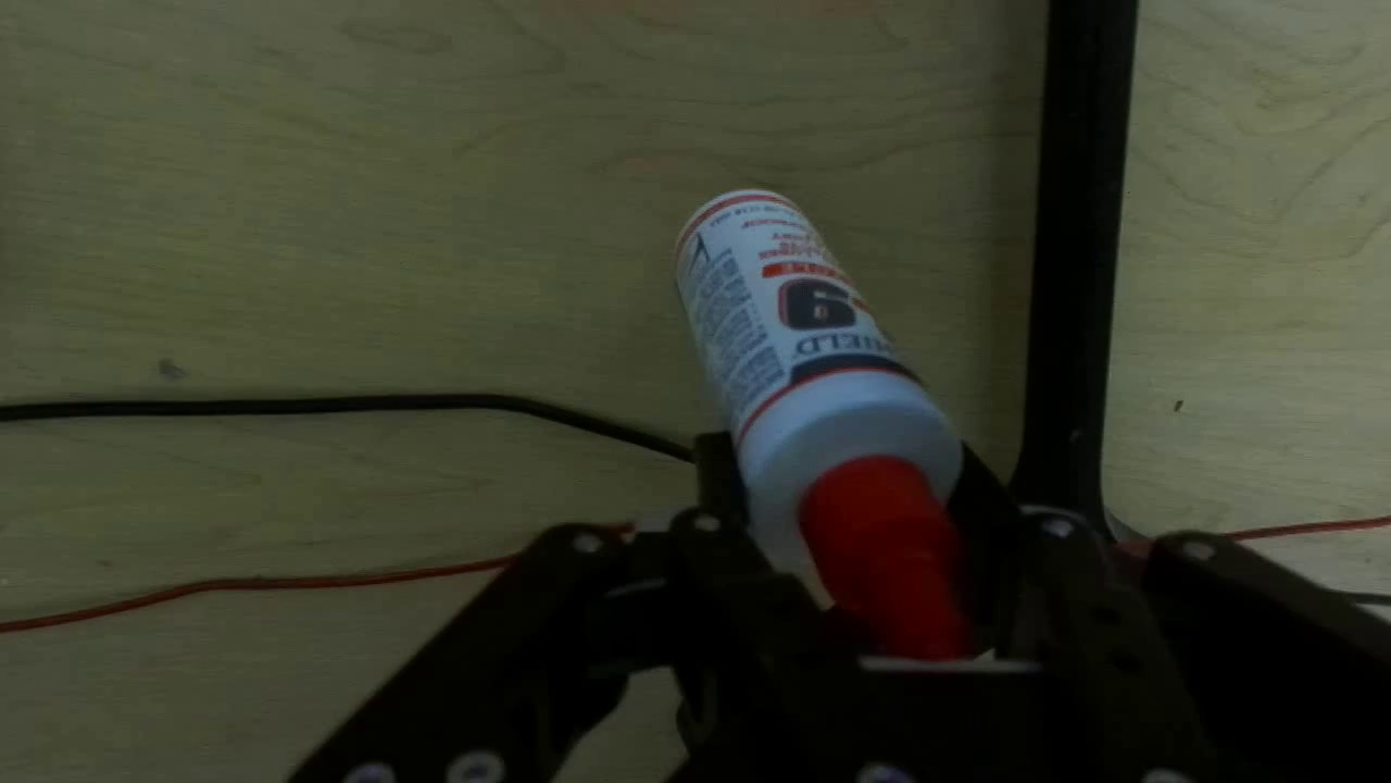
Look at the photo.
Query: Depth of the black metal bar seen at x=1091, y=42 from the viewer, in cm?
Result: 21.3 cm.
